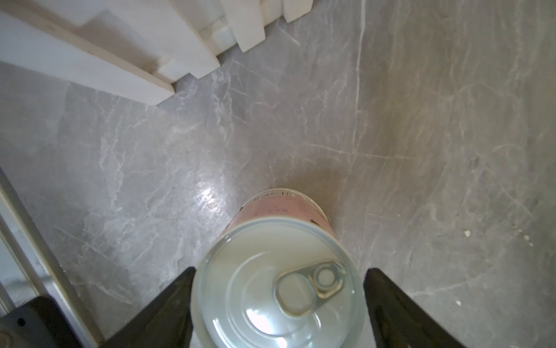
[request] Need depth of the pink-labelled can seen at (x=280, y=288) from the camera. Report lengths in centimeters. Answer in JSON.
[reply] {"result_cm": 8.4}
